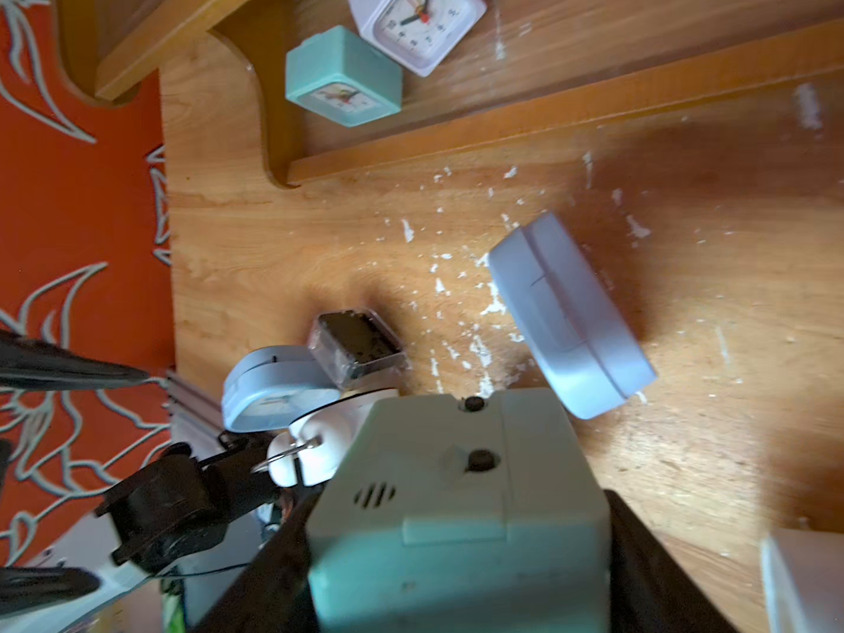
Order the dark cube clock near (358,347) and the teal cube clock near (454,514) by distance to the camera: which is closest? Answer in a sentence.
Answer: The teal cube clock is nearer the lens.
Hey, how wide's the dark cube clock near (358,347), in cm? Tell me briefly.
Answer: 6.7 cm wide.
distance from camera to the whitish-lilac cube, in cm? Tell me briefly.
Answer: Around 23.6 cm.
